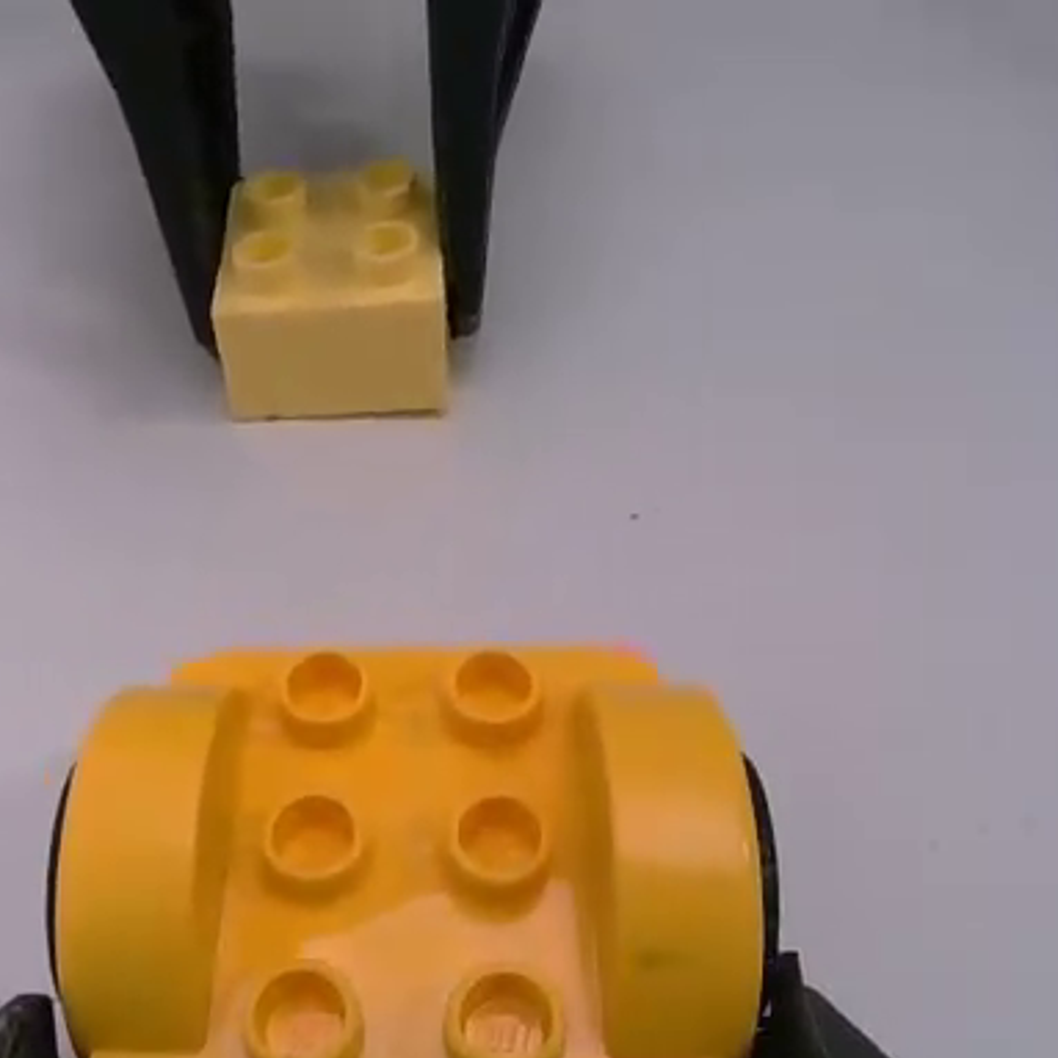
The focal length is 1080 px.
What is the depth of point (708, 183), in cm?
20.1
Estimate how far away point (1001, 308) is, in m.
0.176
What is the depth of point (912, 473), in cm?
15.4
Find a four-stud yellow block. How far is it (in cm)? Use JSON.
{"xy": [332, 283], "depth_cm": 14.9}
